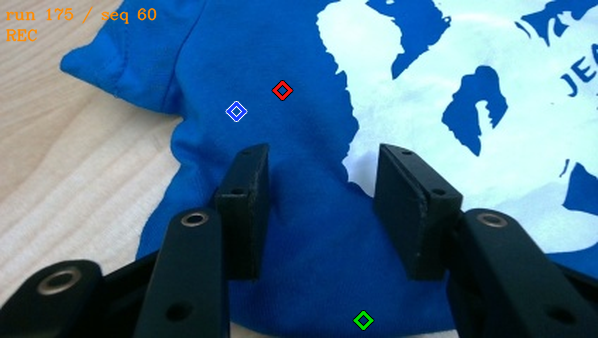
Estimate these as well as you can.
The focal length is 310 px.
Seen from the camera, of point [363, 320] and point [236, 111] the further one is point [236, 111].
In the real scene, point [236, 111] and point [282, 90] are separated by 1.9cm, point to point.
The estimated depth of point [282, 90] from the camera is 11.4cm.
